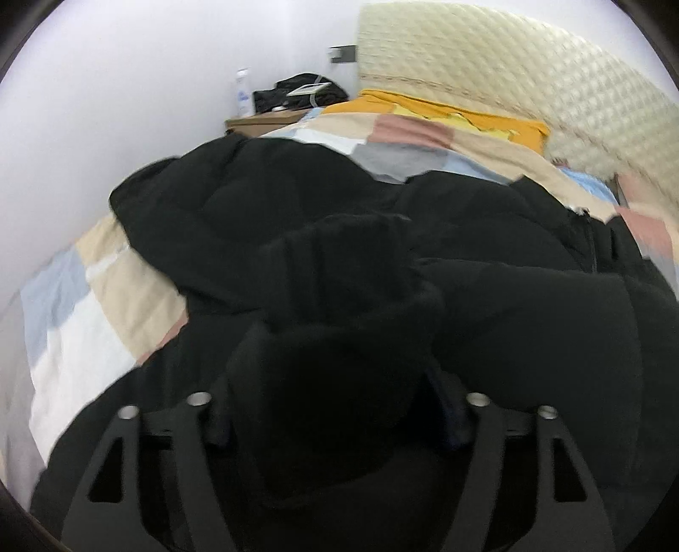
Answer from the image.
How far does the point at [204, 107] lie from the point of view of this shot?
=> The scene depth at the point at [204, 107] is 75.7 cm.
Let me check the distance from the point at [114, 311] to the point at [256, 250].
=> The Euclidean distance from the point at [114, 311] to the point at [256, 250] measures 17.7 cm.
Report the depth value at the point at [499, 199].
=> From the lens, the point at [499, 199] is about 21.2 cm away.
Looking at this photo, what's the depth of the point at [160, 294]?
=> The scene depth at the point at [160, 294] is 20.5 cm.
Where along the depth axis is the point at [548, 214], counting from the camera?
=> Along the camera's viewing axis, the point at [548, 214] is 20.2 cm out.
Camera distance of the point at [256, 250]?
=> The point at [256, 250] appears at a camera distance of 17.7 cm.
